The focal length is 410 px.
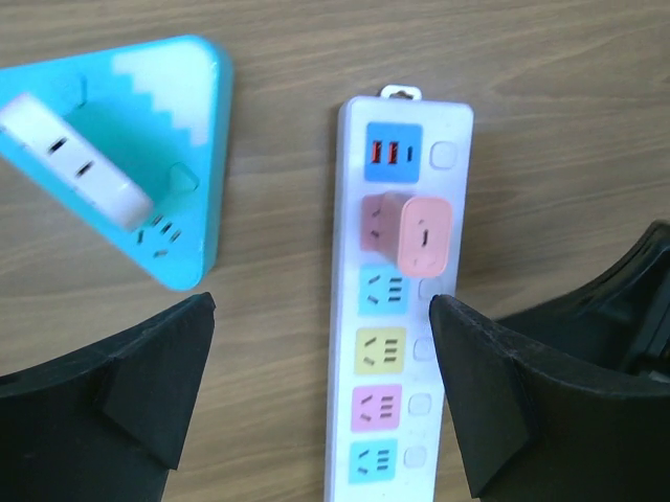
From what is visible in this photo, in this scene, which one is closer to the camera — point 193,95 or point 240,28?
point 193,95

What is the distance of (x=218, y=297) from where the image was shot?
0.272 metres

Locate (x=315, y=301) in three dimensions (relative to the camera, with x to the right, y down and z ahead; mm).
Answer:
(-15, 31, 284)

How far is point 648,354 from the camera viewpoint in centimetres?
16.2

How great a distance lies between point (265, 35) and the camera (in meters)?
0.242

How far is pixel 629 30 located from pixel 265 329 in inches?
12.80

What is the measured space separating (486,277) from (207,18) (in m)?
0.250

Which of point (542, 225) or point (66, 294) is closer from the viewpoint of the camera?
point (66, 294)

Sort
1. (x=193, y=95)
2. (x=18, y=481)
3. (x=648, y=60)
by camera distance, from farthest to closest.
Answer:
(x=648, y=60) > (x=193, y=95) > (x=18, y=481)

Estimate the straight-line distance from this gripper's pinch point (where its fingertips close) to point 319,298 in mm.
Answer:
136

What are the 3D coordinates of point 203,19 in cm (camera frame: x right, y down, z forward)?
(-7.8, -13.8, 23.5)

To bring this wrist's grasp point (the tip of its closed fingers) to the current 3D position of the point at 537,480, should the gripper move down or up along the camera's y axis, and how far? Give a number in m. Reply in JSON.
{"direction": "down", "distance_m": 0.026}

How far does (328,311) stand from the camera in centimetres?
28.8

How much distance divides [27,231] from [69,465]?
0.743 ft

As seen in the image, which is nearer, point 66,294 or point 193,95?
point 193,95

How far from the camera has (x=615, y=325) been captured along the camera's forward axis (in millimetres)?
174

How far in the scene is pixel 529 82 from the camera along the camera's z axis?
27.6cm

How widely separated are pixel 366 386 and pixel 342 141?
0.157 m

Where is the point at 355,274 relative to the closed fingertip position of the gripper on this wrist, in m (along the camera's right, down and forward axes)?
(0.017, -0.005, 0.102)

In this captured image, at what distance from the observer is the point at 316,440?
0.309m

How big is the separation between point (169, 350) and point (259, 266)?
0.161 meters

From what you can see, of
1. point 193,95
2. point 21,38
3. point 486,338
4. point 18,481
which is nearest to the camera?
point 18,481

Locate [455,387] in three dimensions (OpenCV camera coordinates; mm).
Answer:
(35, 39, 122)

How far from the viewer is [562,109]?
28.4 cm

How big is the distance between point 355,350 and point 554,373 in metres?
0.194

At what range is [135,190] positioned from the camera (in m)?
0.169

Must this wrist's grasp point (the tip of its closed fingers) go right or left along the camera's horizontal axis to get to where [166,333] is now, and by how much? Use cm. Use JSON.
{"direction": "left", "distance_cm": 4.1}
